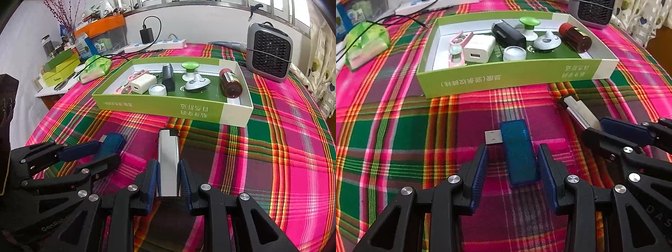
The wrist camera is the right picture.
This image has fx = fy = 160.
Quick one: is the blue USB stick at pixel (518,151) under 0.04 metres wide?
Yep
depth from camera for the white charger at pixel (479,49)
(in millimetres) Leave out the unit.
178
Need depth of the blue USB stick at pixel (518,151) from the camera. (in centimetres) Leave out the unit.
11.7
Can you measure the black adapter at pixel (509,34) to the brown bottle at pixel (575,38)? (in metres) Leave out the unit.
0.100
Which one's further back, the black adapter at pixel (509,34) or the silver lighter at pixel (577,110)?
black adapter
